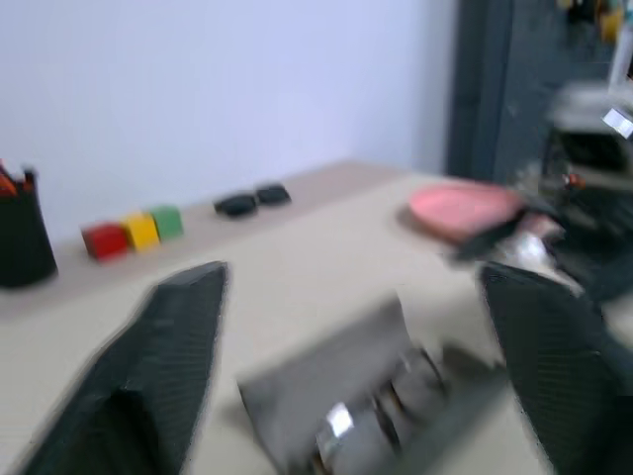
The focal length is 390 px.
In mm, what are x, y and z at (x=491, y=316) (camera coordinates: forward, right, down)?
(99, 44, 19)

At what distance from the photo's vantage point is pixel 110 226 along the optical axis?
0.534 m

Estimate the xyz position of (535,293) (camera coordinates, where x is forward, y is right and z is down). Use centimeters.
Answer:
(7.9, 4.5, 1.1)

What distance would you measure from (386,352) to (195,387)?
26.7 centimetres

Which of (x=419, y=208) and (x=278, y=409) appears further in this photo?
(x=419, y=208)

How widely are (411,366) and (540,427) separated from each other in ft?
0.784

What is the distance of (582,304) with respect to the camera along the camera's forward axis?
71mm

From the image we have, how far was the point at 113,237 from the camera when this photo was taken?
1.737 feet

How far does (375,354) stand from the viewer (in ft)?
1.051

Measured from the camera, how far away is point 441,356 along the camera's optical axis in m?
0.314

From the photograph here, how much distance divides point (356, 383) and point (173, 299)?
247mm

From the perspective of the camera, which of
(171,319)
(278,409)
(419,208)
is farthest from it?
(419,208)

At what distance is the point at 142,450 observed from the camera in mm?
63

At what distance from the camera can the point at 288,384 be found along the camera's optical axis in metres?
0.259

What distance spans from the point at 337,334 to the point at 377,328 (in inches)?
1.87

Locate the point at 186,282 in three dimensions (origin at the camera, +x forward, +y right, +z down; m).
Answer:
(0.079, -0.026, 0.009)

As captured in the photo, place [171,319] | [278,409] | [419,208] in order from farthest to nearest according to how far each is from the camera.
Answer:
1. [419,208]
2. [278,409]
3. [171,319]

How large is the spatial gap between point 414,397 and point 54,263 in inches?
18.29

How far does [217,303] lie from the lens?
9.4 cm

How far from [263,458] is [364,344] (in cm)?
11.8

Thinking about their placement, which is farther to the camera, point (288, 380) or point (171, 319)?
point (288, 380)

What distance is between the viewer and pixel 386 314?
0.336 metres
